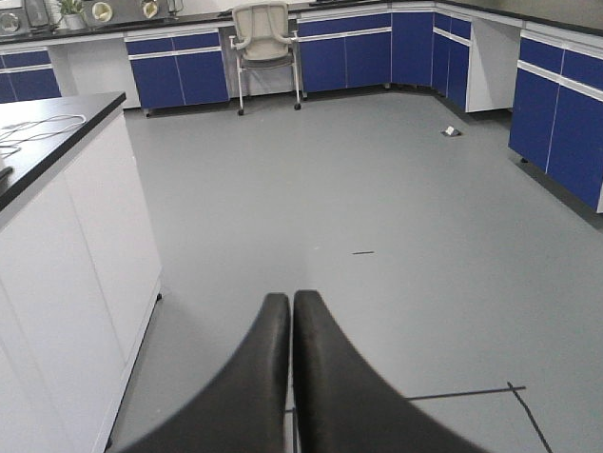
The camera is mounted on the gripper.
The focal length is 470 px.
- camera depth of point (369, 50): 4.08 metres
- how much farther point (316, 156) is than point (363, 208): 0.68 metres
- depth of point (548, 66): 2.15 metres
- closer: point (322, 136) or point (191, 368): point (191, 368)
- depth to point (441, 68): 3.67 metres
